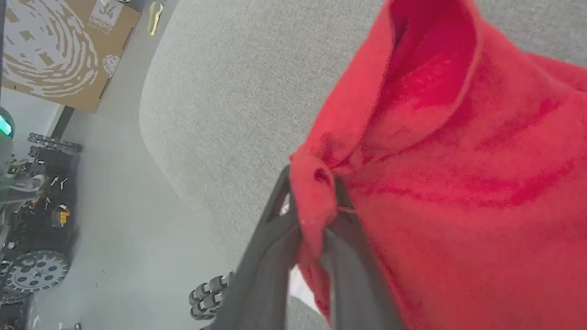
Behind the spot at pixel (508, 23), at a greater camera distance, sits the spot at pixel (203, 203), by 15.3 cm.
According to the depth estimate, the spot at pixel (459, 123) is 14.3 cm from the camera.
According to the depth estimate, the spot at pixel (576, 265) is 12.4 cm from the camera.
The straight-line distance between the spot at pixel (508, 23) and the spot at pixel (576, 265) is 11.1 cm.
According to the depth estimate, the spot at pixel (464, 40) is 14.4 cm from the camera.
